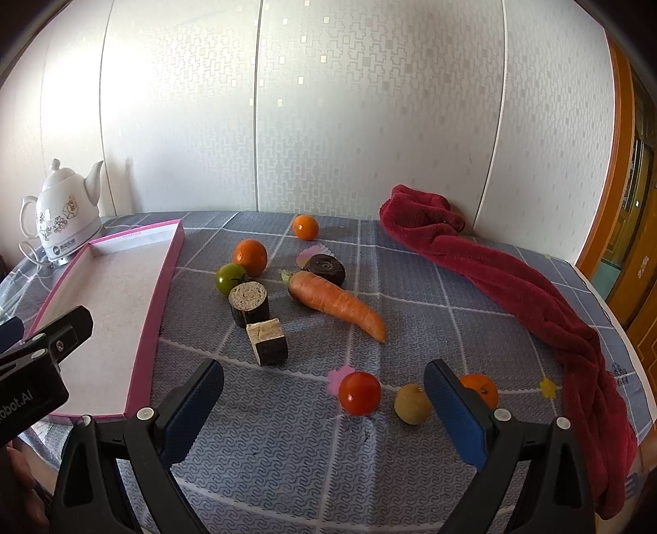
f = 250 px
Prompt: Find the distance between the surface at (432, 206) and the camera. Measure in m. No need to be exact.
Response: 0.33 meters.

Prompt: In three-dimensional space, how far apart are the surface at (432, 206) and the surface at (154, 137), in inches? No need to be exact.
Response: 20 inches.

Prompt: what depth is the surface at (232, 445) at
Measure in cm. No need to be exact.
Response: 13 centimeters.

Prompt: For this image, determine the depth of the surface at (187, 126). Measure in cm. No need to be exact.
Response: 33 centimeters.

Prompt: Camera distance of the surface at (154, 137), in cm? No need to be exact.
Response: 34 centimeters.

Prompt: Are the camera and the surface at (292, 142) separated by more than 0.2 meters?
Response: Yes.

